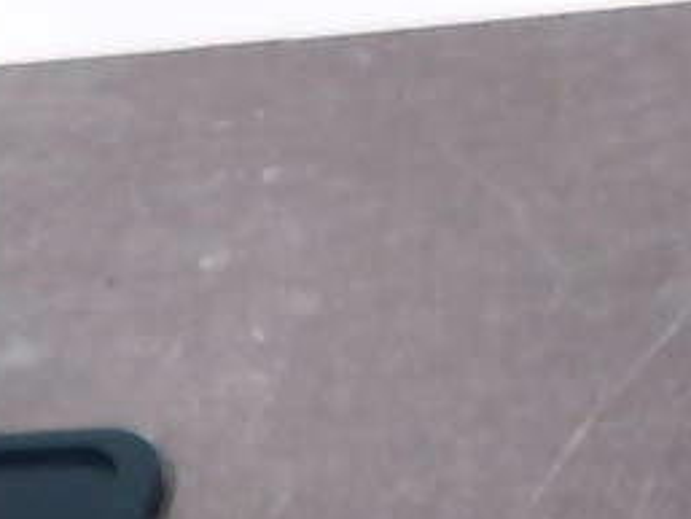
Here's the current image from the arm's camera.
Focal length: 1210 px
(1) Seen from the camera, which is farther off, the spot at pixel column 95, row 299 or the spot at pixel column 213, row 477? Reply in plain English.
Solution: In this photo, of the spot at pixel column 95, row 299 and the spot at pixel column 213, row 477, the more distant one is the spot at pixel column 95, row 299.
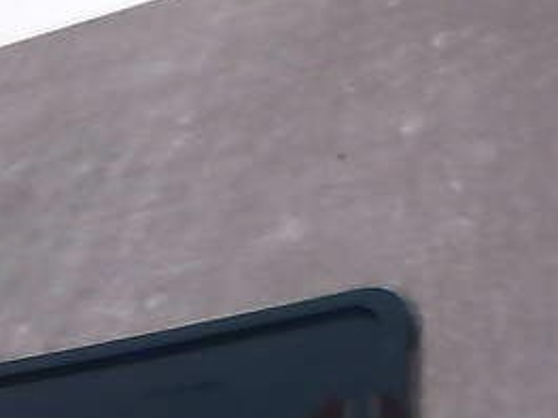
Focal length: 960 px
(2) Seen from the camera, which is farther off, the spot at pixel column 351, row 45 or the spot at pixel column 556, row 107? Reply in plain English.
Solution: In this photo, of the spot at pixel column 351, row 45 and the spot at pixel column 556, row 107, the more distant one is the spot at pixel column 351, row 45.
